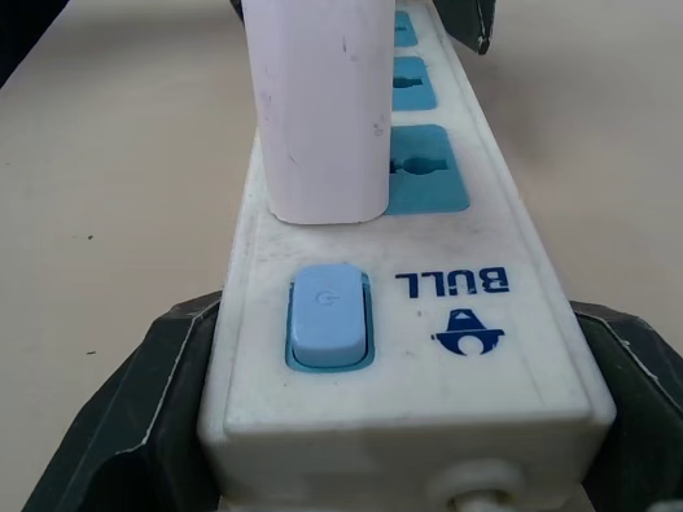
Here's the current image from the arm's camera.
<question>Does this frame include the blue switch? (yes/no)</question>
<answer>yes</answer>
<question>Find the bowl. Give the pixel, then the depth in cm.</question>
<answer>I'd need a view that shows the bowl, and this one doesn't.</answer>
